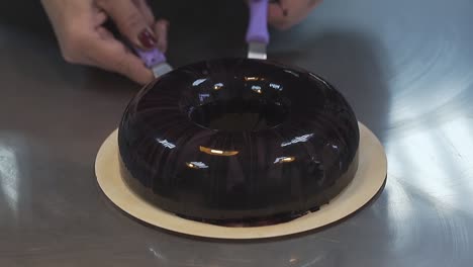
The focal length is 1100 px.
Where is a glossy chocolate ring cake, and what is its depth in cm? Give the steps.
Pixel: (238, 142)
Edge pixels: (118, 142), (357, 142)
Apparent span = 357 - 118 = 239 px
Physical span ~ 19.5 cm
Distance = focal length * physical span / apparent span = 1100 * 19.5 / 239 = 89.7 cm
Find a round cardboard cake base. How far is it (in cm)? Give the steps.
Pixel: (299, 225)
Edge pixels: (109, 198), (382, 186)
Apparent span = sqrt((382 - 109)**2 + (198 - 186)**2) = 273 px
Physical span ~ 23.0 cm
Distance = focal length * physical span / apparent span = 1100 * 23.0 / 273 = 92.7 cm
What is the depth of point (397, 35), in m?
1.25
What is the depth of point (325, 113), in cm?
92.2
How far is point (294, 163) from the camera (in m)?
0.88
